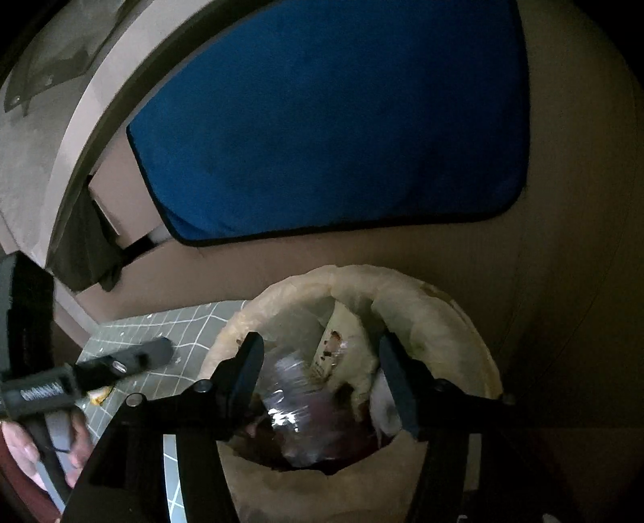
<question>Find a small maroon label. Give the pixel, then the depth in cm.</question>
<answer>I'd need a view that shows the small maroon label, and this one doesn't.</answer>
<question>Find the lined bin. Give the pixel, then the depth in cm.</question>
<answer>(463, 322), 16 cm</answer>
